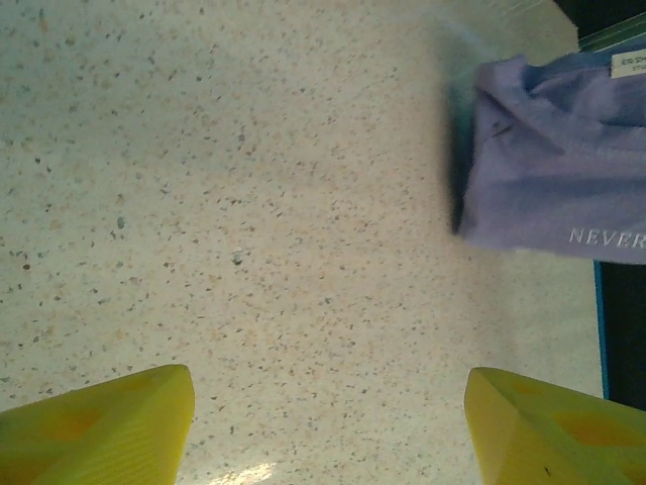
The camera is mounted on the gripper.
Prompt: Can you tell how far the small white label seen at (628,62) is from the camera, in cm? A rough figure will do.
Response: 29 cm

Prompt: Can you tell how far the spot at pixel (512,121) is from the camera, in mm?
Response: 327 mm

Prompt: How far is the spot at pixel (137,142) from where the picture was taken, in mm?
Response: 194 mm

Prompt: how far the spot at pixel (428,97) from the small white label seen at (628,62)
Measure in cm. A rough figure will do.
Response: 15 cm

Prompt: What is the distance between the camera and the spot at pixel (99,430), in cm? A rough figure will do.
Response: 6 cm

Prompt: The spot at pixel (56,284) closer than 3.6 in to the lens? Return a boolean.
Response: false

